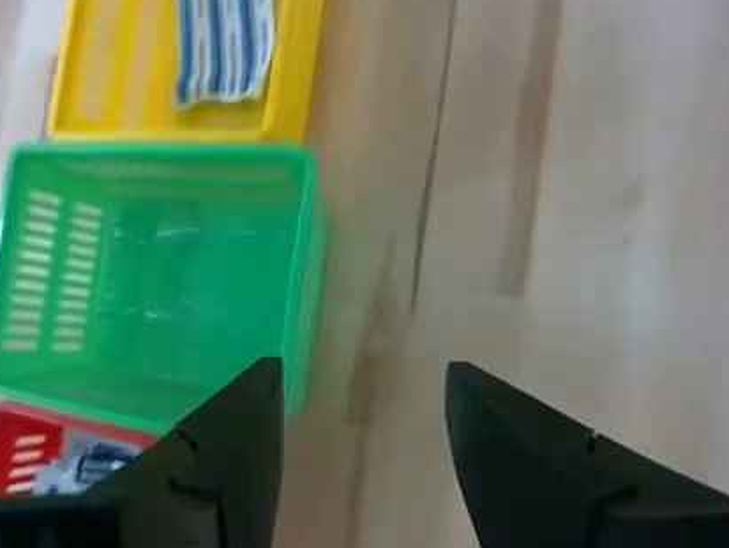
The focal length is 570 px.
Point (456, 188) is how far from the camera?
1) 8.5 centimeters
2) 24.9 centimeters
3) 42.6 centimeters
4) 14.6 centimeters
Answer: 2)
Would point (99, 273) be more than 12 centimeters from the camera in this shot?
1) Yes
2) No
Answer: 1)
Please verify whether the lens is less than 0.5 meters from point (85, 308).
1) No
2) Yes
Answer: 2)
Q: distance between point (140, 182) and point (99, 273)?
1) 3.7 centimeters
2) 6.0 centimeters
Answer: 2)
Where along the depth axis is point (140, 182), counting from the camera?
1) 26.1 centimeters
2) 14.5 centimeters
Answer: 1)
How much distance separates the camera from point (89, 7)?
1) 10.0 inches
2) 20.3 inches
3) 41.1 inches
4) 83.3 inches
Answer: 1)
